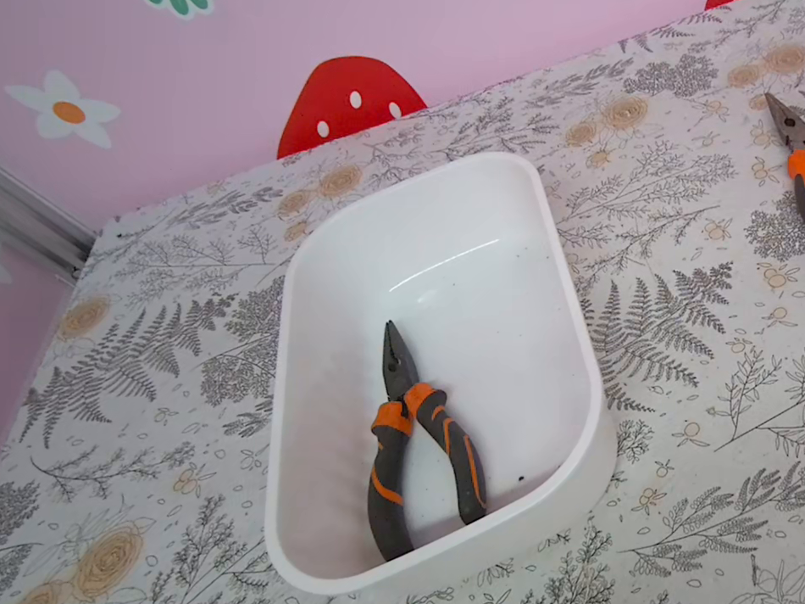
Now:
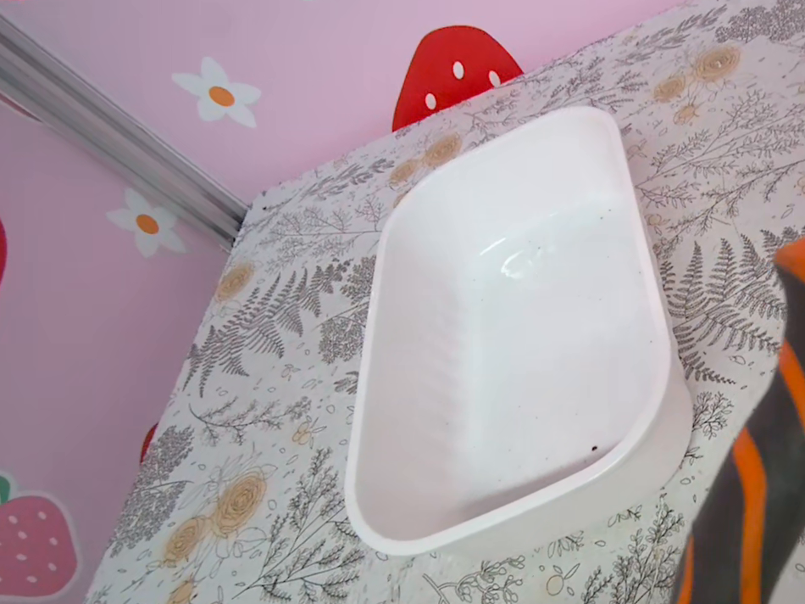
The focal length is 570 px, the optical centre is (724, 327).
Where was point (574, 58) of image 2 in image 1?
[482, 96]
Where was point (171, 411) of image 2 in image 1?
[5, 466]
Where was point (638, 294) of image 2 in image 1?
[558, 331]
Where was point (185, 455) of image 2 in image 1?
[29, 515]
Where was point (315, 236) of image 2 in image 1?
[188, 268]
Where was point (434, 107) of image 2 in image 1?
[327, 135]
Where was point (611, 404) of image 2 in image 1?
[535, 436]
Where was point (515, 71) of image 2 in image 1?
[418, 105]
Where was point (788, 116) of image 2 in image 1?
[694, 167]
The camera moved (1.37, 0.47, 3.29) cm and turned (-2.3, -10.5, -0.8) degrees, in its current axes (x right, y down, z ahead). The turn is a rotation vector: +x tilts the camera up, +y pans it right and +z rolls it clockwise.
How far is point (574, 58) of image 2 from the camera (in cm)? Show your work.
Same point in image 1: (482, 96)
Lens distortion: small, but non-square pixels can throw off triangulation
Depth ~ 50.6 cm
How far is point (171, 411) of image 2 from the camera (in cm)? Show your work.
Same point in image 1: (5, 466)
Lens distortion: small, but non-square pixels can throw off triangulation
Depth ~ 43.2 cm
